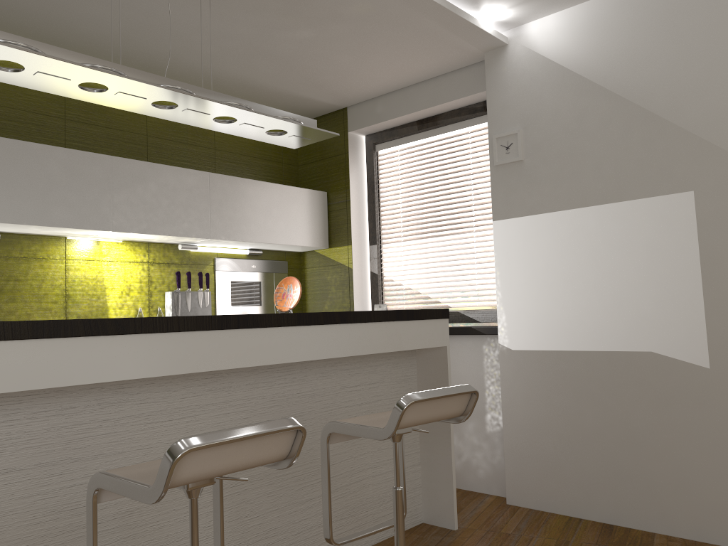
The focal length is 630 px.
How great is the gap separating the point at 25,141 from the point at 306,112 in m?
2.11

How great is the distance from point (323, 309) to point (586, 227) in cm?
217

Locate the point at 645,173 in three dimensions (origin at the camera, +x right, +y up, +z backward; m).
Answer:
(1.41, 0.50, -3.16)

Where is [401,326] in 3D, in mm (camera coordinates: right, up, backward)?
(179, -257, -3017)

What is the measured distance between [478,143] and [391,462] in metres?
11.3

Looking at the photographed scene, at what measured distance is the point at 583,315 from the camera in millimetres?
3357

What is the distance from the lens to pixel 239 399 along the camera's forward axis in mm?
2543

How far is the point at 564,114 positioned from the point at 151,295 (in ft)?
8.93

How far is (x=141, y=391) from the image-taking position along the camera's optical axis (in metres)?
2.23

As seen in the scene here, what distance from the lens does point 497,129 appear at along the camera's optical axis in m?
3.73

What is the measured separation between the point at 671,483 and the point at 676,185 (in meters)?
1.44

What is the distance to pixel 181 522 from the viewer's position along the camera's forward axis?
91.0 inches

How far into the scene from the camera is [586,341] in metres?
3.34

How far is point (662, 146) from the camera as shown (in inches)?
122

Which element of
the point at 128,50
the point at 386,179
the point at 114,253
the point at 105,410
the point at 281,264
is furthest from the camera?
the point at 386,179

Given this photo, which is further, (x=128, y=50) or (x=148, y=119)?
(x=148, y=119)

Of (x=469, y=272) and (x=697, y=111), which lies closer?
(x=697, y=111)

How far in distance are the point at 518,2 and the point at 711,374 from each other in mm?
2121

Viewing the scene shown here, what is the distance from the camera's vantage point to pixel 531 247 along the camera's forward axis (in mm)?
3566

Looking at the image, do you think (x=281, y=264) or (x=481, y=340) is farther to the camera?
(x=281, y=264)

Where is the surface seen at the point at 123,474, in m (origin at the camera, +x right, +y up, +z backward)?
(-0.60, -0.50, -1.57)

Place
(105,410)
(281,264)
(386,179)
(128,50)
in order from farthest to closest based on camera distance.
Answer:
(386,179) → (281,264) → (128,50) → (105,410)

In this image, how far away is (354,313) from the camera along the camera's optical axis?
109 inches
